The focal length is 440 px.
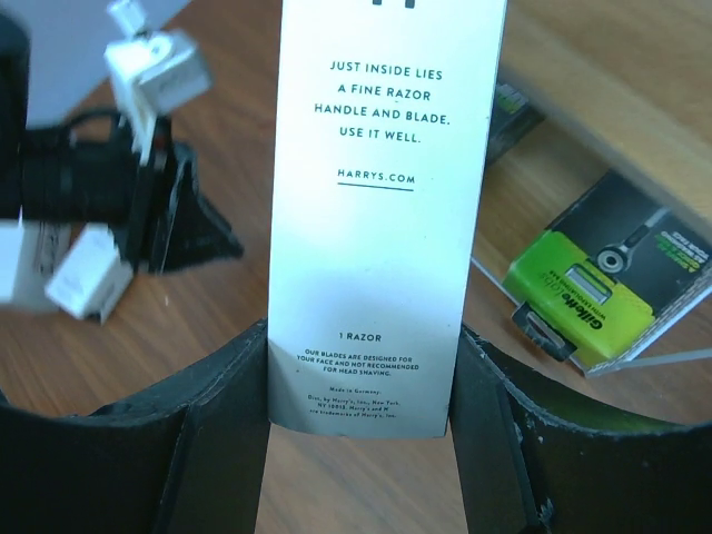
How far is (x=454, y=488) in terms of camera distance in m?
0.362

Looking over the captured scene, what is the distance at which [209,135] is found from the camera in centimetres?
51.0

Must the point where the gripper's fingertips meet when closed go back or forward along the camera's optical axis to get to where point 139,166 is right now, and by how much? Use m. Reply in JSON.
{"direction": "forward", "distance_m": 0.128}

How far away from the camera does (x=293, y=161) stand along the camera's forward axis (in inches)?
4.48

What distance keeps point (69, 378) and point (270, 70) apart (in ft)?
1.345

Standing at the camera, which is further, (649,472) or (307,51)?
(307,51)

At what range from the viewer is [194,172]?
30.0 centimetres

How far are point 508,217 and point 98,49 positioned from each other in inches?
21.75

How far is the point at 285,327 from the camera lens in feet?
0.399

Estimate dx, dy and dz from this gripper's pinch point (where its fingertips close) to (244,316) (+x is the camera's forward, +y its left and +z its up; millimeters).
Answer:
(289, 119, -25)

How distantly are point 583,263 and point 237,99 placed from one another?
0.419 meters

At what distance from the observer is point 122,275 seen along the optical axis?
1.513 ft

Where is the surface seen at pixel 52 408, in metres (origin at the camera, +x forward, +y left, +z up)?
(0.446, 0.322, -0.139)

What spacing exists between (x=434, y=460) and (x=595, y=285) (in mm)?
193

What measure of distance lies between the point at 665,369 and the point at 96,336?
54.6 cm

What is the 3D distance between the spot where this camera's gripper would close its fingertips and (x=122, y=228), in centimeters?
22.5

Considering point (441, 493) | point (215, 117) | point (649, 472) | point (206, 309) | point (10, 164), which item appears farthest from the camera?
point (215, 117)

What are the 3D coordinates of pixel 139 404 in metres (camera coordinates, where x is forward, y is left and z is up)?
(0.076, 0.039, -0.023)

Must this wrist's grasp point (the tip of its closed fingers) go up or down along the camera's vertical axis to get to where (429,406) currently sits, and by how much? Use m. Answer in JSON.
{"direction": "down", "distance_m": 0.020}

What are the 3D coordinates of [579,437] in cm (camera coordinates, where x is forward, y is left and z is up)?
(5.3, -2.6, -2.0)

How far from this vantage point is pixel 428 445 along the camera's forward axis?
37.5 cm

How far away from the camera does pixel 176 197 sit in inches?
11.81

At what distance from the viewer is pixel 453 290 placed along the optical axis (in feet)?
0.395

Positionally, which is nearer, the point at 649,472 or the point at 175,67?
the point at 649,472

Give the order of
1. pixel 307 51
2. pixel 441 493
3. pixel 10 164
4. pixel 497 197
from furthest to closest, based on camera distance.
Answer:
pixel 497 197, pixel 441 493, pixel 10 164, pixel 307 51

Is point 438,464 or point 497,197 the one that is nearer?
point 438,464

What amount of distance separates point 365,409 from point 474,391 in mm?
37
